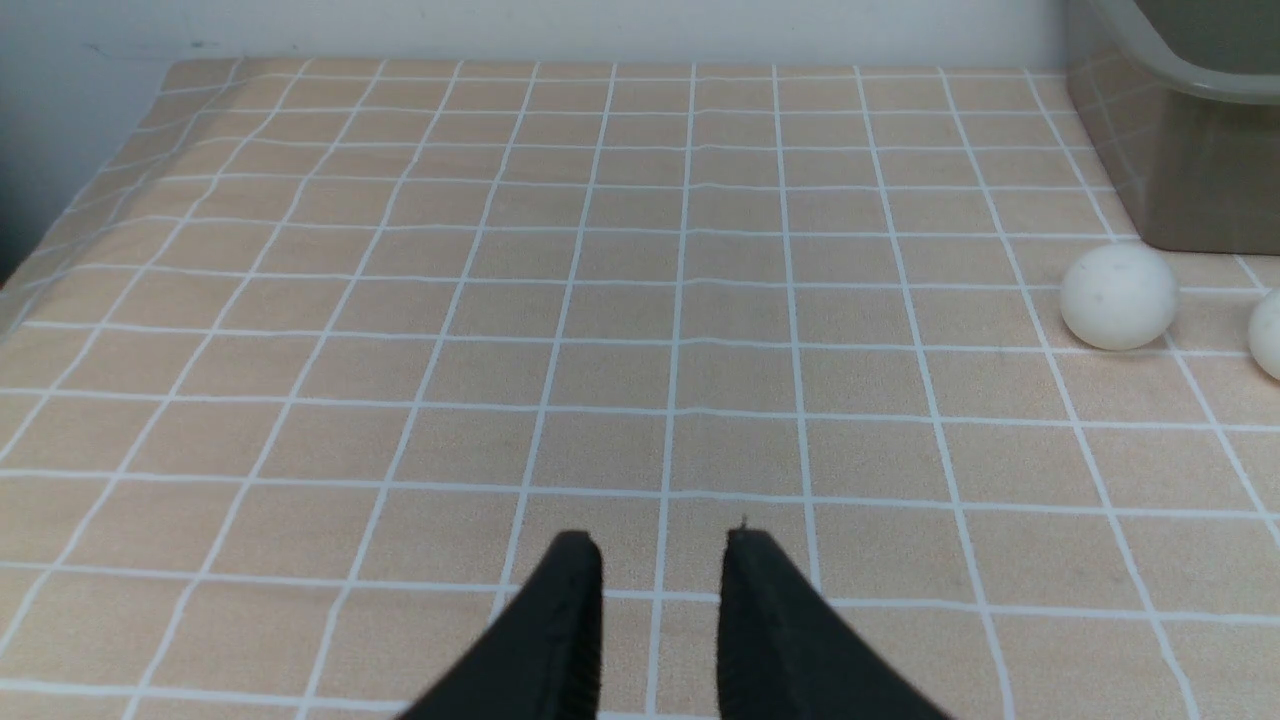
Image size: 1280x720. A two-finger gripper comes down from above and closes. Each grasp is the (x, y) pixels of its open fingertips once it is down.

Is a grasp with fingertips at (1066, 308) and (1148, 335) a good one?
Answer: No

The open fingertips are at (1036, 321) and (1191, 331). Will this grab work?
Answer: Yes

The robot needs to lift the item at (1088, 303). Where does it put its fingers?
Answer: [[1033, 274], [1196, 362]]

